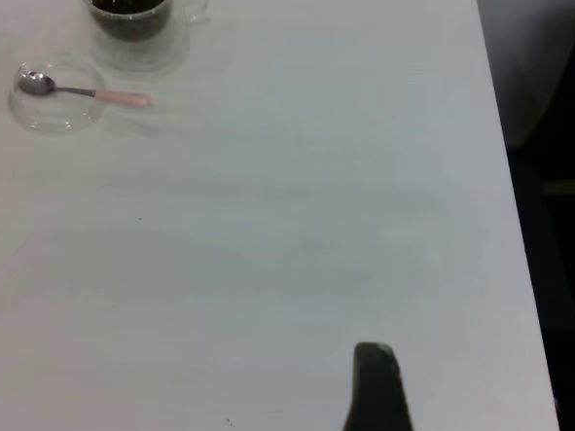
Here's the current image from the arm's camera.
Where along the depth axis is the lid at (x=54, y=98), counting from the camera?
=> Seen from the camera, the lid at (x=54, y=98) lies at a depth of 55.3cm.
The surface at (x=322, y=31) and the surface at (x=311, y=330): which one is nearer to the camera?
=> Of the surface at (x=322, y=31) and the surface at (x=311, y=330), the camera is closer to the surface at (x=311, y=330).
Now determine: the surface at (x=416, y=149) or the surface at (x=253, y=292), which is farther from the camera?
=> Between the surface at (x=416, y=149) and the surface at (x=253, y=292), the object deeper in the scene is the surface at (x=416, y=149).
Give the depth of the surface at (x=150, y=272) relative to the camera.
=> The surface at (x=150, y=272) has a depth from the camera of 47.8cm.
